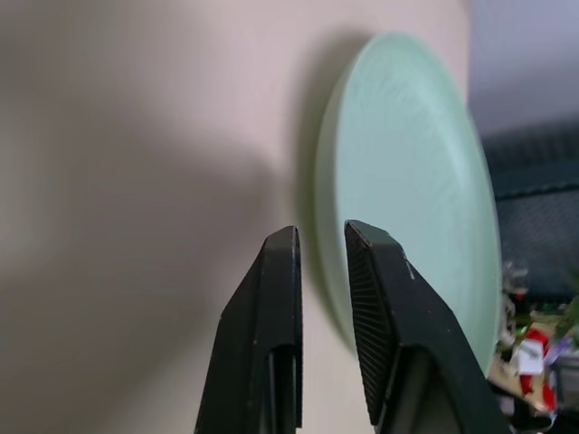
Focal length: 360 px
Prompt: Check which of the spot at pixel column 408, row 60 and the spot at pixel column 465, row 273 is farther from the camera.
Response: The spot at pixel column 465, row 273.

Prompt: Range to the spot at pixel column 471, row 175?
Response: 26 cm.

Prompt: Between the spot at pixel column 386, row 179 and the spot at pixel column 456, row 277, what's closest to the camera?
Response: The spot at pixel column 386, row 179.

Prompt: Estimate, in the real 3D scene, the distance from the spot at pixel column 456, row 277 to the spot at pixel column 386, row 179.
Response: 10 cm.

Prompt: What is the depth value of the spot at pixel column 197, row 45?
Response: 12 cm.

Prompt: From the camera, how far is the spot at pixel column 443, row 249?
Response: 23 cm.

